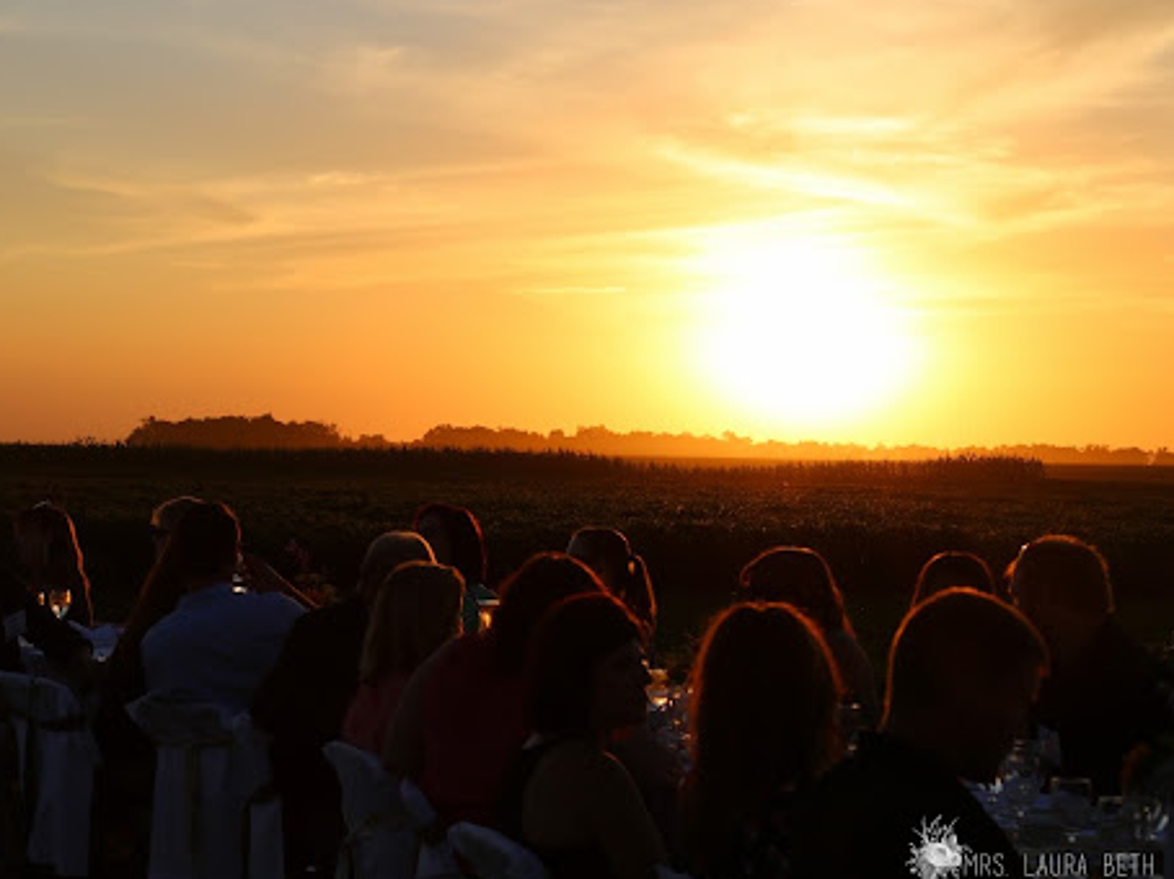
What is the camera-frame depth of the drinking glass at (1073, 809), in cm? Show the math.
Opposite edges: (1069, 777), (1069, 843)
Actual size parallel to the image plane ≈ 15.6 cm
Size in the image = 843 - 777 = 66 px
Focal length ≈ 1790 px
Distance from the camera = focal length · actual size / size in the image = 1790 · 15.6 / 66 = 423.1 cm
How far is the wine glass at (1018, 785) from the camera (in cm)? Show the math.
Opposite edges: (1033, 739), (1011, 820)
Actual size parallel to the image plane ≈ 20.7 cm
Size in the image = √((1033 - 1011)² + (820 - 739)²) = 84 px
Distance from the camera = focal length · actual size / size in the image = 1790 · 20.7 / 84 = 441.1 cm
